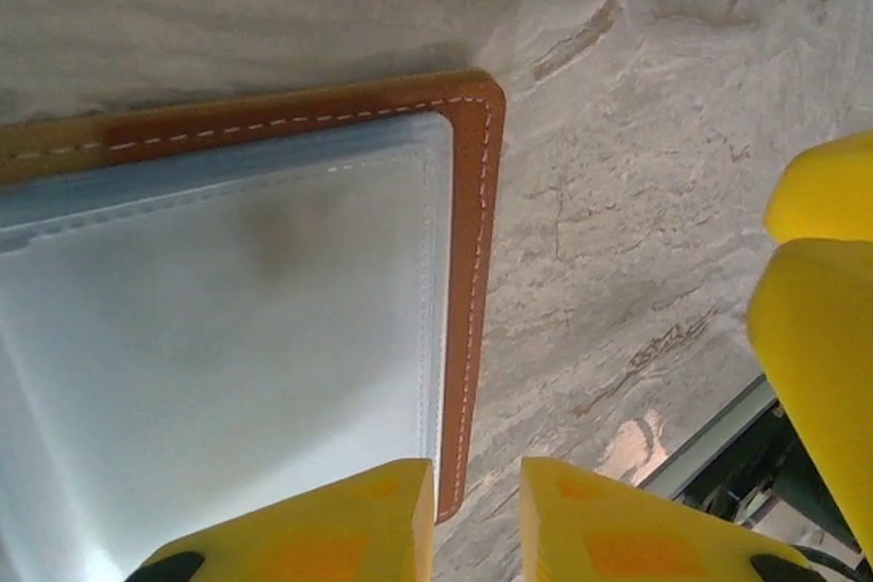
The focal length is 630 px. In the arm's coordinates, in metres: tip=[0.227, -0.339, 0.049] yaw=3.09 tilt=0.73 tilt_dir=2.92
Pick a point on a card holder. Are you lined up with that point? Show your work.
Card holder: at (269, 304)
Where the gripper would land if lowered straight down: (362, 383)
Error right in the picture ≈ -0.013 m
Error up in the picture ≈ 0.024 m
Picture right, in the arm's axes = (cos(yaw), sin(yaw)) = (cos(3.09), sin(3.09)) = (-0.999, 0.052)
Picture up, in the arm's axes = (-sin(yaw), cos(yaw)) = (-0.052, -0.999)
Move = error right × picture right + error up × picture up = -0.013 × (-0.999, 0.052) + 0.024 × (-0.052, -0.999) = (0.012, -0.025) m
Target = tip + move = (0.227, -0.339) + (0.012, -0.025) = (0.239, -0.364) m
Length of the move = √(0.012² + (-0.025)²) = 0.028 m
Lined up (within 0.02 m)? 0.028 ≥ 0.02, so no
